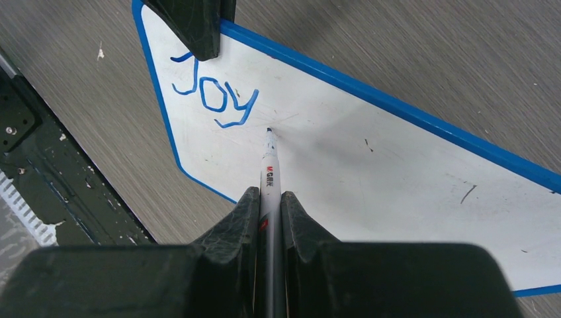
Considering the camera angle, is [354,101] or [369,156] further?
[369,156]

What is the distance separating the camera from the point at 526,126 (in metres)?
0.291

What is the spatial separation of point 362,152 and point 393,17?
21.6 cm

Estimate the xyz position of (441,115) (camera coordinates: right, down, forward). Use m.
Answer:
(0.175, -0.050, 0.302)

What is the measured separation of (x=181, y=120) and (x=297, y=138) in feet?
0.356

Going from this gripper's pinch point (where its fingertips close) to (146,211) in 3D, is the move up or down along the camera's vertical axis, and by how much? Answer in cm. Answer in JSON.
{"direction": "down", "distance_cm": 4.2}

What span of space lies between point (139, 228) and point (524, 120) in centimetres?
45.0

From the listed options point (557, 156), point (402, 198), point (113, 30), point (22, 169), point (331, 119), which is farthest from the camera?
point (22, 169)

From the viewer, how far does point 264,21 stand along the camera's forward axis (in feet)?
1.055

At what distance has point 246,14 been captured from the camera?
0.324 metres

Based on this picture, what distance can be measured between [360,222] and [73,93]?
37.7 cm

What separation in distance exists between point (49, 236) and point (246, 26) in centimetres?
36.9

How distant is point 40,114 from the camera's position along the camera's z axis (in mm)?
367

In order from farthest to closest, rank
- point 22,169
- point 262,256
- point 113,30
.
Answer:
point 22,169, point 113,30, point 262,256

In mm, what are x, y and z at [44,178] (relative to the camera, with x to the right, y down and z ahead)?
(-304, 21, 370)

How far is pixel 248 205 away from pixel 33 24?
432 millimetres

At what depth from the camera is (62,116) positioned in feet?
1.195

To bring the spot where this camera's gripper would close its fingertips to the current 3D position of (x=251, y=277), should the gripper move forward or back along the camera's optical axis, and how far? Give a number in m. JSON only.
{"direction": "back", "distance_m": 0.060}

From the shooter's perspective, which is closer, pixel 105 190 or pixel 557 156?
pixel 557 156

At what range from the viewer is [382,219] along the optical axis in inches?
7.99

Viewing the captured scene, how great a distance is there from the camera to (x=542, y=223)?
14.1cm

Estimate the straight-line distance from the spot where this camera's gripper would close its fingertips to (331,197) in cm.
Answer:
7.9

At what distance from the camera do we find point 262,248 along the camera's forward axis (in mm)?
108

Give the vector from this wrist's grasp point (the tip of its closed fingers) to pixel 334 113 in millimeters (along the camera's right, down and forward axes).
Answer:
(33, -44, 2)

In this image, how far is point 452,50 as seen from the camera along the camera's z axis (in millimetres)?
296

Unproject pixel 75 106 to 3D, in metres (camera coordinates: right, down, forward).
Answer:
(-0.257, -0.071, 0.361)
